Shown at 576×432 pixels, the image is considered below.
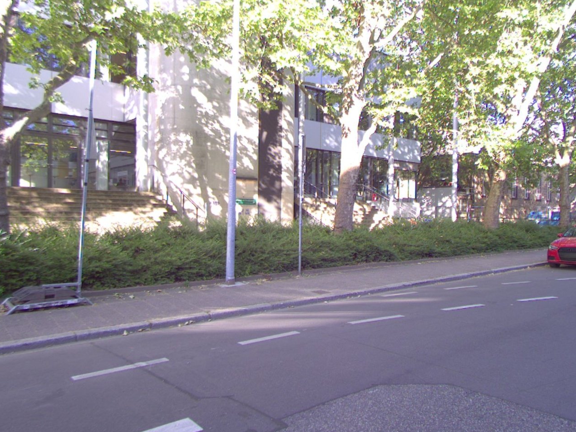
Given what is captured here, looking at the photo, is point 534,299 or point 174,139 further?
point 174,139

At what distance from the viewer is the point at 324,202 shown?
909 inches

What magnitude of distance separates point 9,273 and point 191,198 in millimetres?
10943

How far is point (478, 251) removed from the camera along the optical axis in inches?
647

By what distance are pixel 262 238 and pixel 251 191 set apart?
8.71 metres

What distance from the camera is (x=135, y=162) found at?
768 inches

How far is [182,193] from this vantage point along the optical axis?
703 inches

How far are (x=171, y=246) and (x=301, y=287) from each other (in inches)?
119

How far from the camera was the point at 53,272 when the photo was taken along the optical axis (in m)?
7.46

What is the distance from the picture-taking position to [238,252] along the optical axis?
1034cm

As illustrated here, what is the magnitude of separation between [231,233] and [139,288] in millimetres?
2081

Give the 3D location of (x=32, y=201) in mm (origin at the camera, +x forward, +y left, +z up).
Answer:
(14071, 7996, 430)

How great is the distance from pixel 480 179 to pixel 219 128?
122 feet

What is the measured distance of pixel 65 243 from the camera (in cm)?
841

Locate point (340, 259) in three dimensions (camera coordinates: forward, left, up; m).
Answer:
(11.82, -1.38, -1.10)

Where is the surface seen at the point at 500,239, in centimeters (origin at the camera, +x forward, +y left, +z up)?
(1733, -818, -87)

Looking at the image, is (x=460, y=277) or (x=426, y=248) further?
(x=426, y=248)

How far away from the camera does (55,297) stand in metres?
6.85

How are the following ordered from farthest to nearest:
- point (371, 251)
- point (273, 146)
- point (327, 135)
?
point (327, 135), point (273, 146), point (371, 251)

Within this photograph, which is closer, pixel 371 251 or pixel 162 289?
pixel 162 289

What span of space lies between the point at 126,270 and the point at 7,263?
6.43 feet

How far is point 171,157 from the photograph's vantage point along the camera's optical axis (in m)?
17.9

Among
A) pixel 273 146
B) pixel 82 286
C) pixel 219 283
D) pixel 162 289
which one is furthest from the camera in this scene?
pixel 273 146
